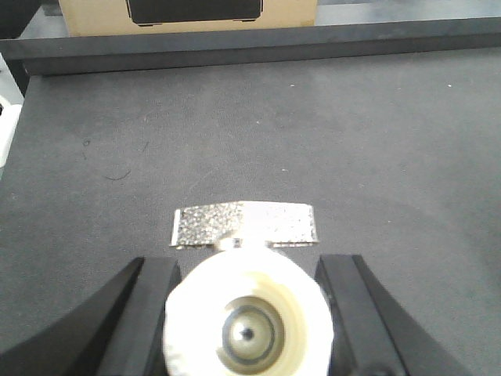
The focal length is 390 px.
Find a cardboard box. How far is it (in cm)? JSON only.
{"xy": [89, 17], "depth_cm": 63.1}
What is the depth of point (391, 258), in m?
0.52
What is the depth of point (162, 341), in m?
0.09
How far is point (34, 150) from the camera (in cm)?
63.1
